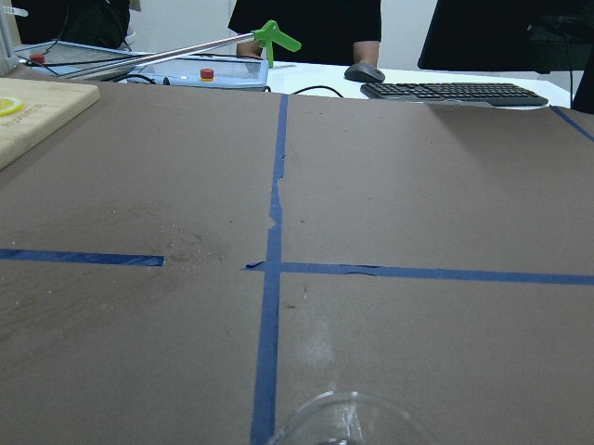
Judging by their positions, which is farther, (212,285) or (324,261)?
(324,261)

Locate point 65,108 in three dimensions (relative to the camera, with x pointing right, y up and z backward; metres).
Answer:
(-0.250, 0.121, -0.461)

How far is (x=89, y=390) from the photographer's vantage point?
0.197 metres

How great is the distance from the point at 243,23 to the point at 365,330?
4.749 feet

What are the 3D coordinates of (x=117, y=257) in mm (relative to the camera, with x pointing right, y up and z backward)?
(-118, -24, -280)

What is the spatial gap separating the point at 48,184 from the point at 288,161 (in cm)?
21.1

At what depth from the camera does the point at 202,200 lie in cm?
35.1

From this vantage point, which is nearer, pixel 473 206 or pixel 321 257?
pixel 321 257

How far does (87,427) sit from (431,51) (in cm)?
65.3

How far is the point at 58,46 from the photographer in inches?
42.08

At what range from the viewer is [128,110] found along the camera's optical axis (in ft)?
1.690

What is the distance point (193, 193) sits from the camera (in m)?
0.360

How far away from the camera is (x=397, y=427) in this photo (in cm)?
19.3

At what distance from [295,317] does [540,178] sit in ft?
1.088

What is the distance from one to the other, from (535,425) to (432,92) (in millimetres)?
922

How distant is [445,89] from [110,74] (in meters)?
0.770

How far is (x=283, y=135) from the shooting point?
487 mm

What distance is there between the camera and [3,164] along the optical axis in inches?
14.34

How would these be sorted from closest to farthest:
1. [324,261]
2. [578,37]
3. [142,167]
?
[324,261], [142,167], [578,37]

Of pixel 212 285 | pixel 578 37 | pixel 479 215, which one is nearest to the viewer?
pixel 212 285

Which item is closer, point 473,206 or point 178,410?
point 178,410

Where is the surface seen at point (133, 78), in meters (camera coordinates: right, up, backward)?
(-0.351, 0.304, -0.913)

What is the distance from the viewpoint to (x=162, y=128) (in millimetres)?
475
